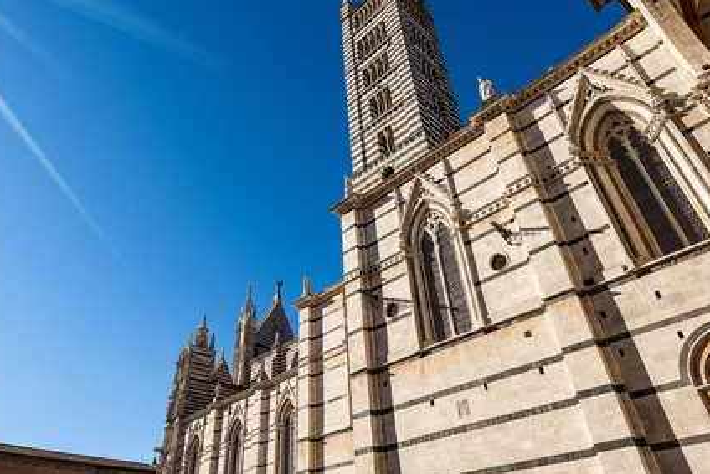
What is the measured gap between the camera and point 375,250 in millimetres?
15833

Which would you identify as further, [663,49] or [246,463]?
[246,463]

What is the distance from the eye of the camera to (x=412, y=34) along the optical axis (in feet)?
75.9

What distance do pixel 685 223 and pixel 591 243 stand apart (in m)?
1.71

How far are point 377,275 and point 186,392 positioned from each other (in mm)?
19966

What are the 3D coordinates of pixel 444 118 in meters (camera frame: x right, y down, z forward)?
(4.11, -5.57, 21.28)

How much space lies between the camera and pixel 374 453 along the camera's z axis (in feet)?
41.8

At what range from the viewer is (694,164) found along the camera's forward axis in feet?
31.3

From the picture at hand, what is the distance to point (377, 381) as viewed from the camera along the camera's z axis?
548 inches

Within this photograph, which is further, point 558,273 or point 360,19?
point 360,19

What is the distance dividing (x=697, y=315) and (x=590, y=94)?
573cm

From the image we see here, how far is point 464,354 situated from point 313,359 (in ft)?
25.0

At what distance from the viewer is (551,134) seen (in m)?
12.2

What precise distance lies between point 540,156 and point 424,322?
5531 mm

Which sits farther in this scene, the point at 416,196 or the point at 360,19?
the point at 360,19

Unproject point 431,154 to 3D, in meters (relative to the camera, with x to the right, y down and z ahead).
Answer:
(2.47, -2.75, 15.19)

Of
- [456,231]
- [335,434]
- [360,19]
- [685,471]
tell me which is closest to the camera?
[685,471]

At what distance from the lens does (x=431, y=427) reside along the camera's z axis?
12151 mm

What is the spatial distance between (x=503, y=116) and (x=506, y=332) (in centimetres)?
593

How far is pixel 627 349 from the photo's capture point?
31.3ft

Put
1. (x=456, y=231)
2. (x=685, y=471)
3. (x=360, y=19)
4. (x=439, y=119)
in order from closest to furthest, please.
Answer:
(x=685, y=471)
(x=456, y=231)
(x=439, y=119)
(x=360, y=19)

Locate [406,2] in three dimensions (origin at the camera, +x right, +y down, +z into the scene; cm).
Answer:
(281, -1305, 2477)

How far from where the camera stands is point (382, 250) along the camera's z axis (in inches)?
614
